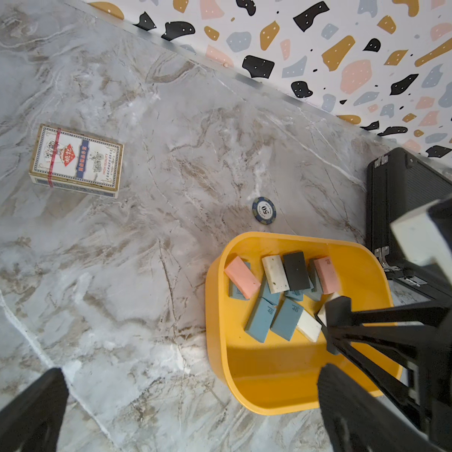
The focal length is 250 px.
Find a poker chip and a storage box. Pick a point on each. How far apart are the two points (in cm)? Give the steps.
Poker chip: at (263, 208), depth ≈ 37.1 cm
Storage box: at (84, 165), depth ≈ 27.8 cm
Offset across the image ≈ 22.4 cm
Depth offset = 37.1 − 27.8 = 9.3 cm
Distance = √(offset across the image² + depth offset²) = √(22.4² + 9.3²) = 24.3 cm
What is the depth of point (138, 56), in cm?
36.8
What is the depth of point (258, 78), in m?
0.470
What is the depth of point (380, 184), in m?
0.442
